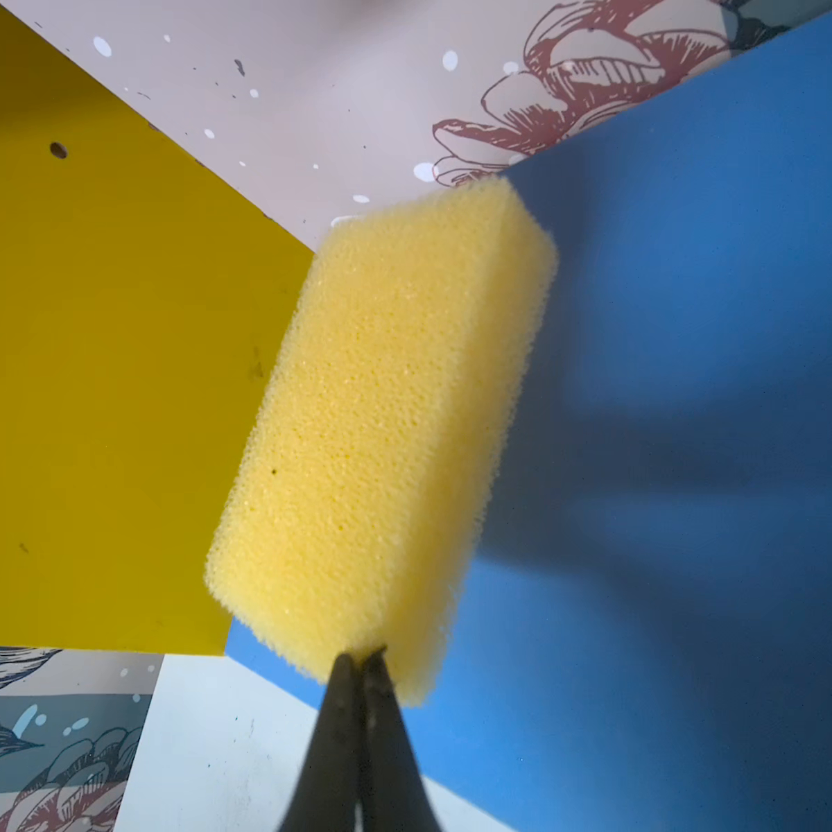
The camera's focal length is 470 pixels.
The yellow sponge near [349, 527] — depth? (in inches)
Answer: The yellow sponge near [349, 527] sits about 4.2 in away.
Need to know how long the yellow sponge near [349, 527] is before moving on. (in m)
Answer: Probably 0.113 m.
